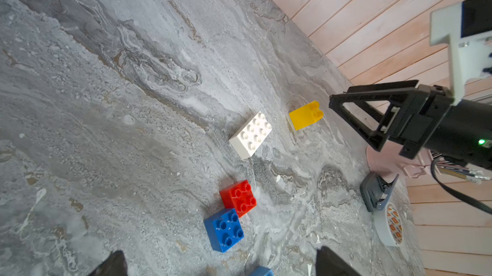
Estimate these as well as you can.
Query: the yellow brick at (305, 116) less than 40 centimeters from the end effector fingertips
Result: Yes
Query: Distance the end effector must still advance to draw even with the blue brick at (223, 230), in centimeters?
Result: 7.3 centimeters
